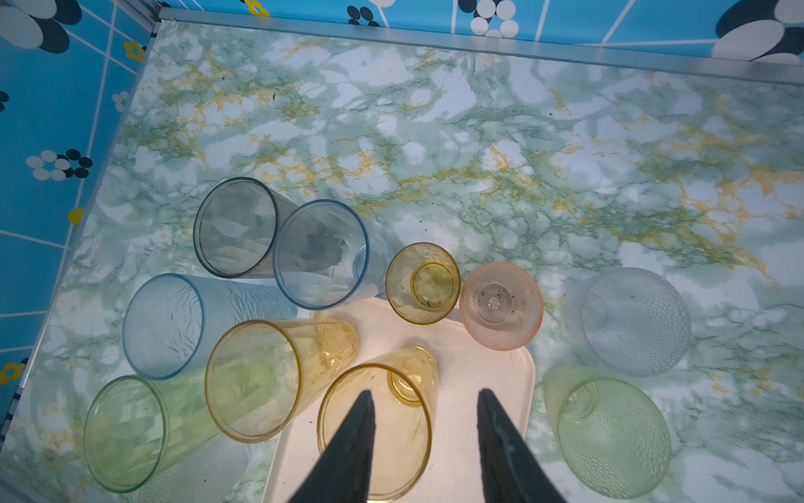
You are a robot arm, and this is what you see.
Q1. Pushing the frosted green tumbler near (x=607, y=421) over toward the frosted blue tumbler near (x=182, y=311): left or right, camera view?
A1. left

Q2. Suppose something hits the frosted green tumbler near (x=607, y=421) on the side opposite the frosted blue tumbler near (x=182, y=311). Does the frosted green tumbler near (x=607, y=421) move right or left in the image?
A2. left

